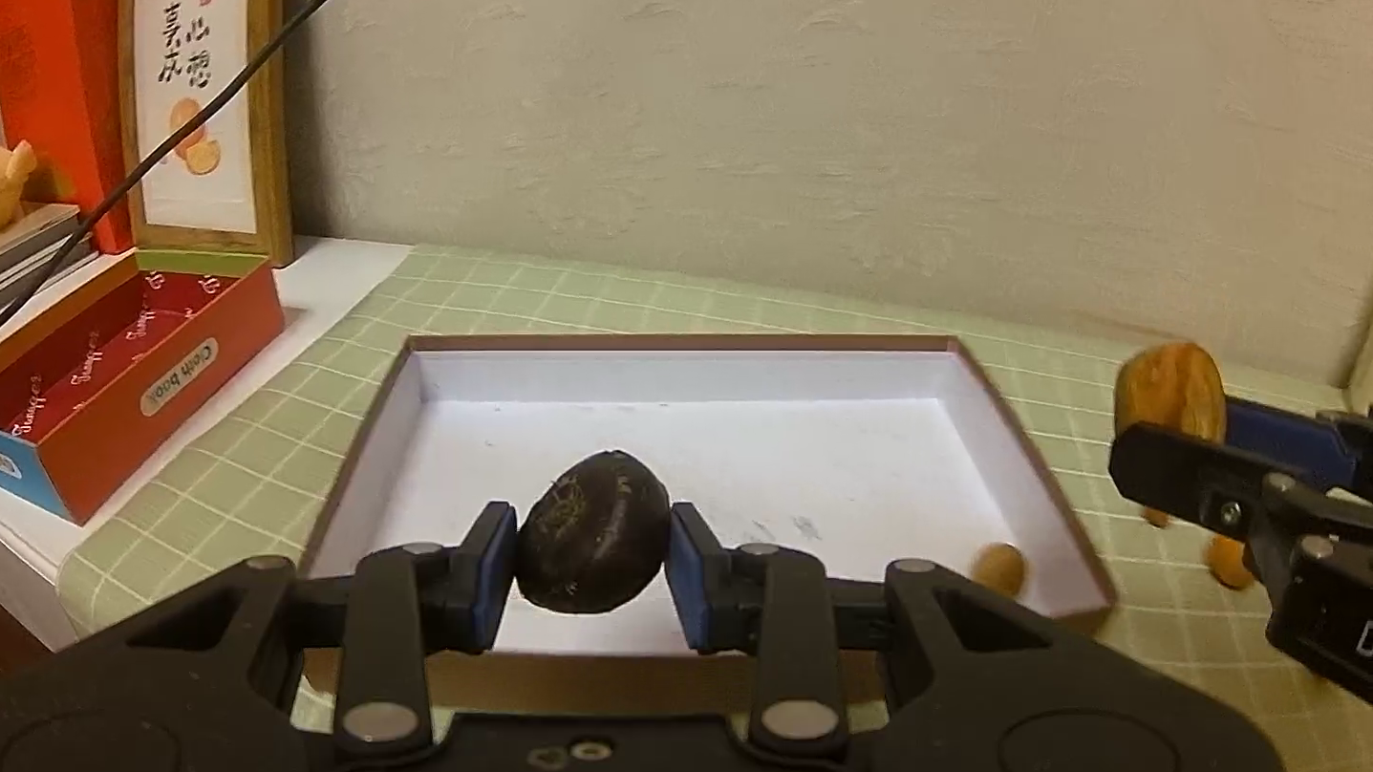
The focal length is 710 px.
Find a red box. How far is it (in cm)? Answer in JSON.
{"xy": [54, 9], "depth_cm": 54.5}
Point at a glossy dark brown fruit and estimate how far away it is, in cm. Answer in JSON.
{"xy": [596, 535], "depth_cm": 13.8}
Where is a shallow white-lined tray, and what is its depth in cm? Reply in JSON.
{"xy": [861, 453], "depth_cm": 37.0}
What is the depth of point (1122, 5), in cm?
36.3
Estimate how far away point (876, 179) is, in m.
0.50
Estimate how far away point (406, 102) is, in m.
0.59
